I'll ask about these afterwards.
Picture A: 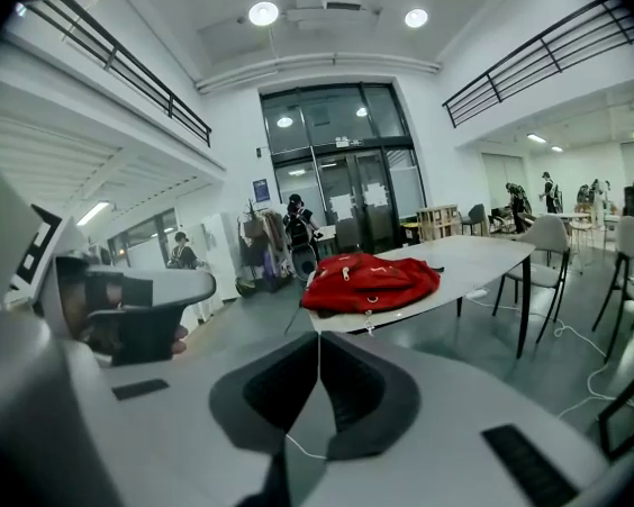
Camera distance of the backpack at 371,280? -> From the viewpoint of this photo, the backpack at 371,280 is 1.7 ft away.
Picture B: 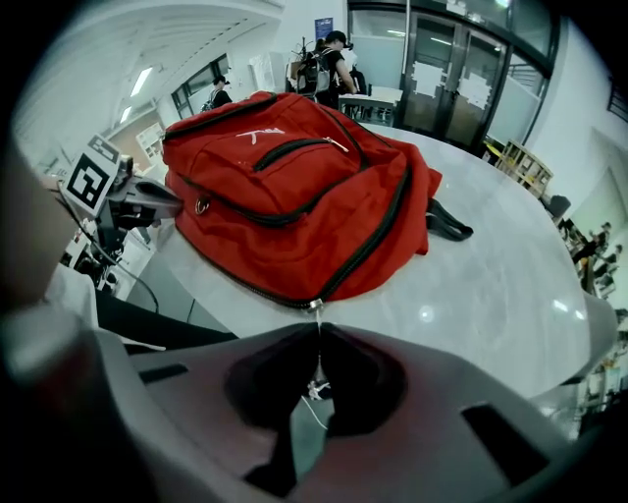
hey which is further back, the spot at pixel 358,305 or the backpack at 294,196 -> When the spot at pixel 358,305 and the backpack at 294,196 are compared by camera distance, the farther is the backpack at 294,196.
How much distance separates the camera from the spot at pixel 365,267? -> The spot at pixel 365,267 is at a depth of 0.4 ft.
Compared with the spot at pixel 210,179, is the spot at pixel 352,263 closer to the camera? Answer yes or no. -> yes
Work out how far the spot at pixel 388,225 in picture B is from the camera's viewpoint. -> The range from the camera to the spot at pixel 388,225 in picture B is 0.4 ft.
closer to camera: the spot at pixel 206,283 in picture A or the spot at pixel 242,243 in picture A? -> Comparing the spot at pixel 206,283 in picture A with the spot at pixel 242,243 in picture A, the nearer to the camera is the spot at pixel 206,283 in picture A.
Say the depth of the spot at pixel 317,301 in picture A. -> The spot at pixel 317,301 in picture A sits 1.7 ft from the camera.
